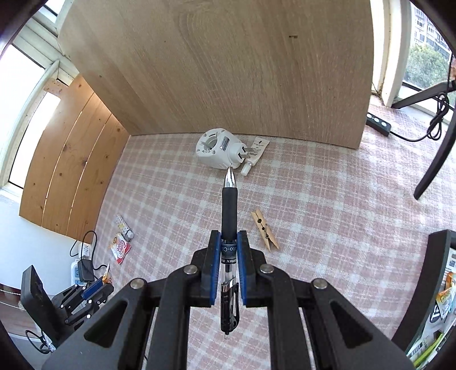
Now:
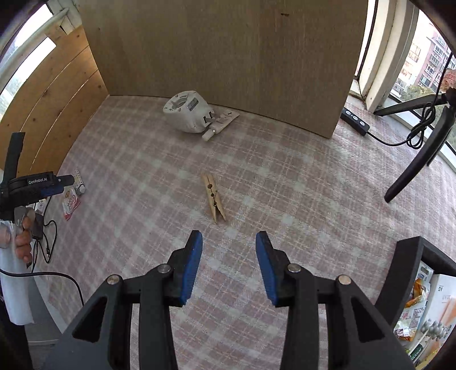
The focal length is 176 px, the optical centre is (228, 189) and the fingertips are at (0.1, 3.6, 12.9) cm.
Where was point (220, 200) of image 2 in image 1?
[271, 231]
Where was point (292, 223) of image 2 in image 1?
[336, 240]
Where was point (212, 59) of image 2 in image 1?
[230, 91]
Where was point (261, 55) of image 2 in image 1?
[279, 81]
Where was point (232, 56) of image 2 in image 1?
[250, 86]
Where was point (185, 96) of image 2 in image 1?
[214, 134]
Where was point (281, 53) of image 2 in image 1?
[298, 75]
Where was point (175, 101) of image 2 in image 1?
[205, 141]
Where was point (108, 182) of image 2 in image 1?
[156, 226]
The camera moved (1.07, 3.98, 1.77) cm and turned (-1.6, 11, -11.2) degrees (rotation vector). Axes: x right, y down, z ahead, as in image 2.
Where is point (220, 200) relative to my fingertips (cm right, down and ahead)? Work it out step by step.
Match in image 1: (271, 231)
Lens distortion: too large to triangulate
Estimated depth: about 20.5 cm
Right of the camera = (x - centre x) * depth / focal length = (220 - 228) * 20.5 / 176 = -0.9 cm
Down from the camera = (y - centre y) * depth / focal length = (200 - 189) * 20.5 / 176 = 1.3 cm
From the fingertips = (right, down, depth) - fingertips = (-0.9, 1.3, 20.5) - (0.1, 3.6, 12.9) = (-1.0, -2.3, 7.6) cm
Between the fingers? no
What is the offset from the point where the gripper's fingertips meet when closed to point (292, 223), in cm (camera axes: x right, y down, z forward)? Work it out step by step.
Match in image 1: (336, 240)
Lens distortion: too large to triangulate
Estimated depth: about 18.2 cm
Right of the camera: about 7.1 cm
Down from the camera: about 3.8 cm
From the fingertips = (right, down, depth) - fingertips = (7.1, 3.8, 18.2) - (0.1, 3.6, 12.9) = (7.0, 0.2, 5.3) cm
Between the fingers? no
